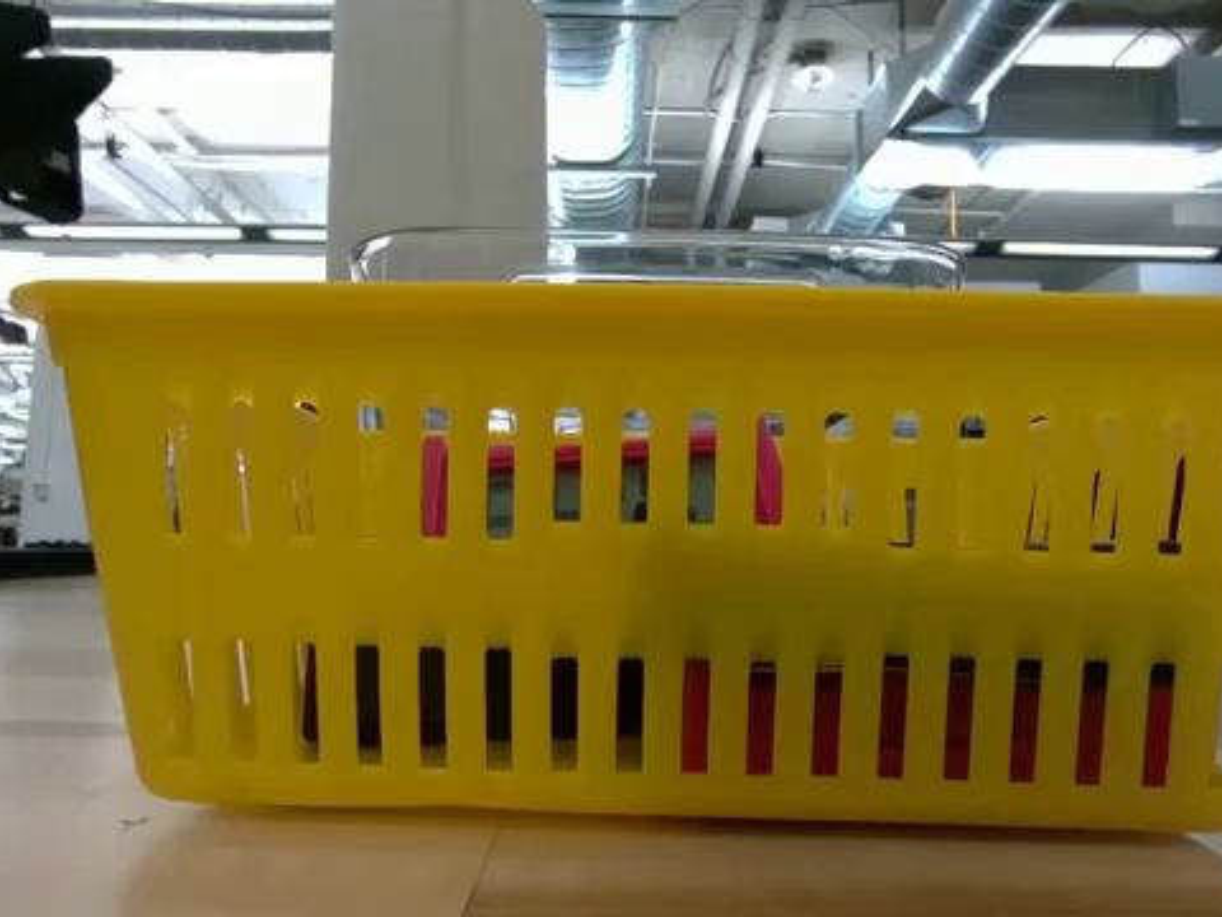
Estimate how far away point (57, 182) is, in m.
0.419
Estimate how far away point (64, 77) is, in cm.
34.0
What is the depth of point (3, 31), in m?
0.303
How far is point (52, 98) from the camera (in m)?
0.342
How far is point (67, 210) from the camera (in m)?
0.410
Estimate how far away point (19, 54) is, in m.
0.308
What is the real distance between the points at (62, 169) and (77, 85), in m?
0.097
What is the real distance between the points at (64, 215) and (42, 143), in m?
0.062
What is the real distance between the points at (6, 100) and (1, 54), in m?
0.054
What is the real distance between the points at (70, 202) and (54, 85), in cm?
9.1
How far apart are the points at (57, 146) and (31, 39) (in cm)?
13.0
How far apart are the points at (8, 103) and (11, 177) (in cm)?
3.2
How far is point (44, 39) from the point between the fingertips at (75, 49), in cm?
1.7
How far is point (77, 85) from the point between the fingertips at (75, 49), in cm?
1.9
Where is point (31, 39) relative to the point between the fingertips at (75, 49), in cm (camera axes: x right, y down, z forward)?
-0.4, 0.5, -1.9
